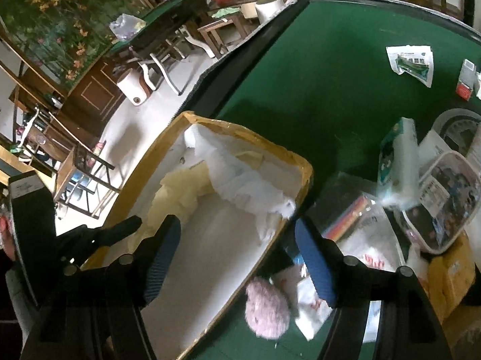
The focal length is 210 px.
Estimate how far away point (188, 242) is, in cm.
23.0
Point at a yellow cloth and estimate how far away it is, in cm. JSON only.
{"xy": [179, 191], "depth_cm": 21.9}
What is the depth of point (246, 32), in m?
1.452
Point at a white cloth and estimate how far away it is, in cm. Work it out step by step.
Position in the image: (253, 181)
Edges: (217, 193), (247, 164)
Size in the image = √((247 - 217)² + (193 - 164)²) = 42 px
Physical size ≈ 4.2 cm
Depth = focal length × physical size / size in the image = 210 × 4.2 / 42 = 21.0 cm
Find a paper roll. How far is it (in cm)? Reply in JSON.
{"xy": [132, 87], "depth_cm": 200.6}
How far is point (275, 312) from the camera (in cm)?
12.9
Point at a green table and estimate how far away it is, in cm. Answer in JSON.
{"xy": [324, 67], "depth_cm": 27.7}
